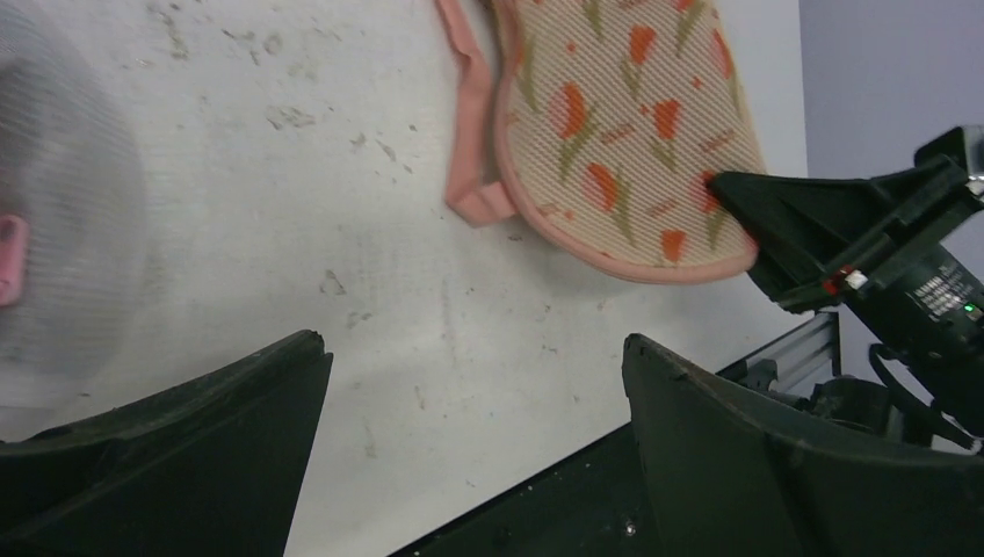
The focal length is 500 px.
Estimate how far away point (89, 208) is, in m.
0.13
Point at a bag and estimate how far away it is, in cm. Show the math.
Pixel: (613, 103)
Endpoints: (455, 141), (755, 141)
Size in the image = 755 - 455 = 300 px
Real size ~ 18.0 cm
Distance from the camera = focal length * real size / size in the image = 500 * 18.0 / 300 = 30.0 cm
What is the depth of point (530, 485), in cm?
32.9
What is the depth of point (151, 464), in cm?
7.3
